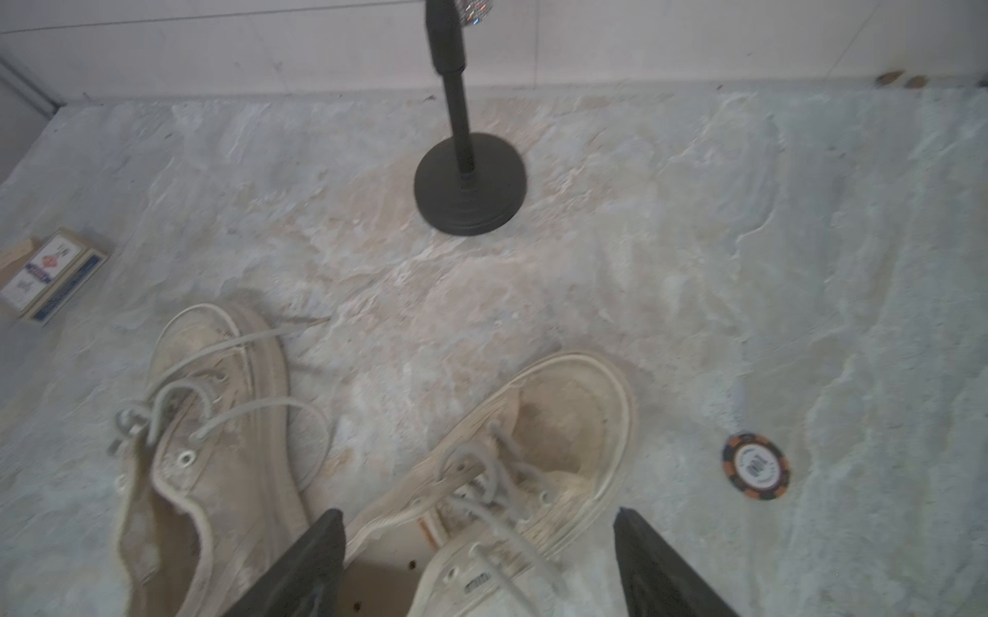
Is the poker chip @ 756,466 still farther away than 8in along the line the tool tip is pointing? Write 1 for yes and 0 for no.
0
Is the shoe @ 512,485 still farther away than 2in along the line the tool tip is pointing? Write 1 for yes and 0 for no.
1
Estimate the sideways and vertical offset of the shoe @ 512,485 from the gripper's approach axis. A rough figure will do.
It's 0.02m to the right and 0.08m down.
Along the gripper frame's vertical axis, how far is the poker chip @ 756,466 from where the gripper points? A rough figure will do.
It's 0.10m down in the gripper's frame.
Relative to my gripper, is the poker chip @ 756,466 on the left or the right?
That's right.
